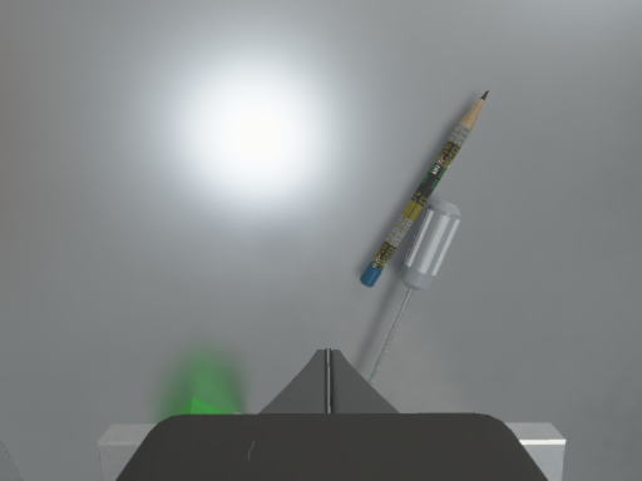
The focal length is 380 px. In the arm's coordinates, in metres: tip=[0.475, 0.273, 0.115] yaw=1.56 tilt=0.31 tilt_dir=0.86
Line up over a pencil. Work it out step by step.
Pencil: at (421, 194)
Where the gripper would land: (301, 288)
Gap right in the image ~ 0.054 m
Gap up in the image ~ 0.042 m
Image right, in the arm's axes = (cos(yaw), sin(yaw)) = (cos(1.56), sin(1.56)) = (0.011, 1.000)
Image up, in the arm's axes = (-sin(yaw), cos(yaw)) = (-1.000, 0.011)
Move = gap right * image right + gap up * image up = 0.054 * (0.011, 1.000) + 0.042 * (-1.000, 0.011) = (-0.041, 0.054) m
Target = tip + move = (0.475, 0.273) + (-0.041, 0.054) = (0.434, 0.327) m
Distance to move = sqrt((-0.041)**2 + 0.054**2) = 0.068 m
Lined up to begin with (within 0.02 m)? 0.068 >= 0.02, so no
